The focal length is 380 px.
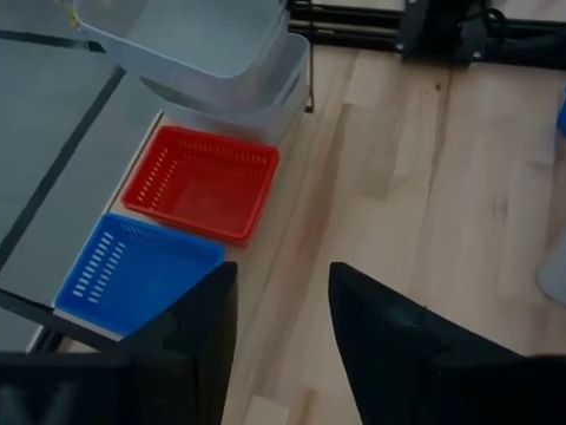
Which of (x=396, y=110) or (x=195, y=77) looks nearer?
(x=195, y=77)

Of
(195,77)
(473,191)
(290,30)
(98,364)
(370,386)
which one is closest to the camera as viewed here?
(98,364)

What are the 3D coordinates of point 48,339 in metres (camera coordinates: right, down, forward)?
(-0.282, 0.153, 0.435)

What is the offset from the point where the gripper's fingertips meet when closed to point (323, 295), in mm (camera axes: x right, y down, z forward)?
(45, 77, 340)

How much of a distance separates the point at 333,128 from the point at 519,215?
261 mm

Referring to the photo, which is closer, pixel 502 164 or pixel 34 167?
pixel 502 164

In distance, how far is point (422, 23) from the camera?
1.942ft

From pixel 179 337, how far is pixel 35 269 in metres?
1.609

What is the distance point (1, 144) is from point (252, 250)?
176.7 cm

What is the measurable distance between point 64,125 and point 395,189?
1.692 m

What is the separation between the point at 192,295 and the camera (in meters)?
0.080

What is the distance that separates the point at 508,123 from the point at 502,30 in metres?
0.147

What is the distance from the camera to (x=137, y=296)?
1.374 feet

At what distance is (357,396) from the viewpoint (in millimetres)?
87

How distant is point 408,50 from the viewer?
59.0cm

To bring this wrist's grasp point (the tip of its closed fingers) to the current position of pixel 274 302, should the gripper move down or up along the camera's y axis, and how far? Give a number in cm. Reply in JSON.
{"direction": "down", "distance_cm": 8.6}

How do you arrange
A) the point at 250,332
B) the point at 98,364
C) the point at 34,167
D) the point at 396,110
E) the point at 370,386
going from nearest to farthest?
the point at 98,364 → the point at 370,386 → the point at 250,332 → the point at 396,110 → the point at 34,167

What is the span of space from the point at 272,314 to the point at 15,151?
5.707 feet

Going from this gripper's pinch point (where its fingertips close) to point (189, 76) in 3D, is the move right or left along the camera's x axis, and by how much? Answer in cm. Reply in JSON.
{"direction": "left", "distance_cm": 9.7}

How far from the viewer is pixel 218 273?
0.311 feet

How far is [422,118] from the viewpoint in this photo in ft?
1.826

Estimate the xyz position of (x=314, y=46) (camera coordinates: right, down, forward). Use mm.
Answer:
(51, -277, 645)

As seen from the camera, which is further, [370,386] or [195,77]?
[195,77]

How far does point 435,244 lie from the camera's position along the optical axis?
0.469 meters

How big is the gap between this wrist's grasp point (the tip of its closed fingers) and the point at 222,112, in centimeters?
34.3

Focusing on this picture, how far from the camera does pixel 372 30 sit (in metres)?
0.635

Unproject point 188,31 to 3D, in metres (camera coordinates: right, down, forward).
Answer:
(-0.118, -0.223, 0.463)
